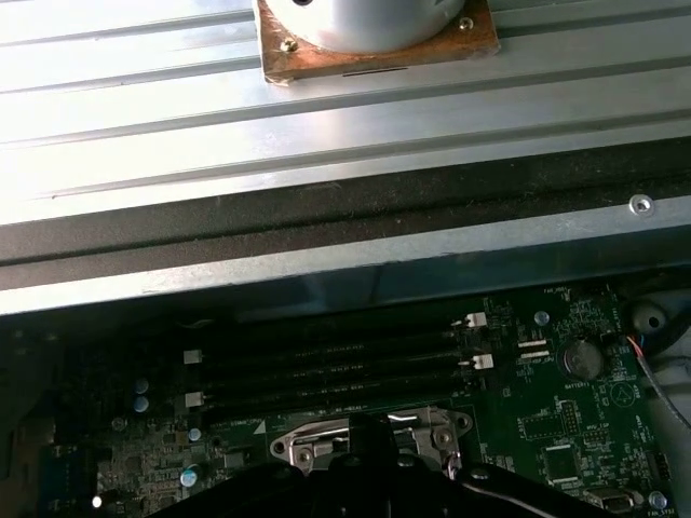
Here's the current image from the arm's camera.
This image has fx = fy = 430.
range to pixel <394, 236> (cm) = 9
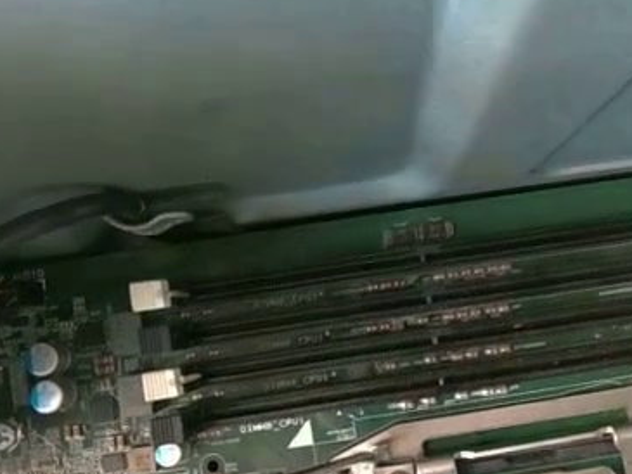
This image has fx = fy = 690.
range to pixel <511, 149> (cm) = 13
